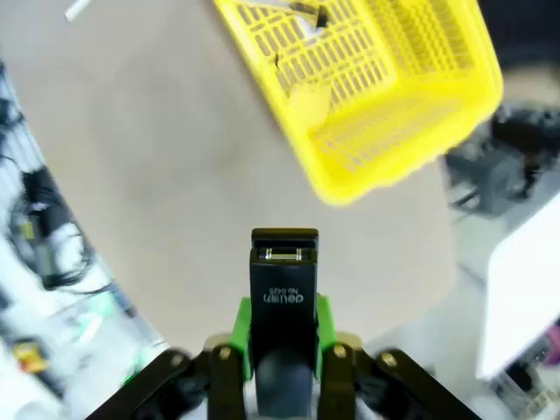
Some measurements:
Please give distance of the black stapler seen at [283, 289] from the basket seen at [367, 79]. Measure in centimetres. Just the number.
42.0
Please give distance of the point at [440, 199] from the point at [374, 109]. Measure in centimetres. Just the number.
23.8
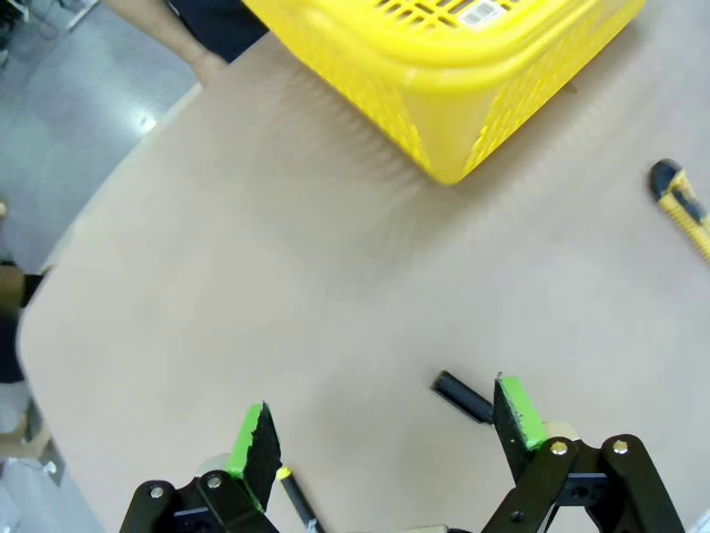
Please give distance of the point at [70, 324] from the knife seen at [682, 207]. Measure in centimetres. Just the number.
55.2
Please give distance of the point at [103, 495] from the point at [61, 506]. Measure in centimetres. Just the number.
181.7
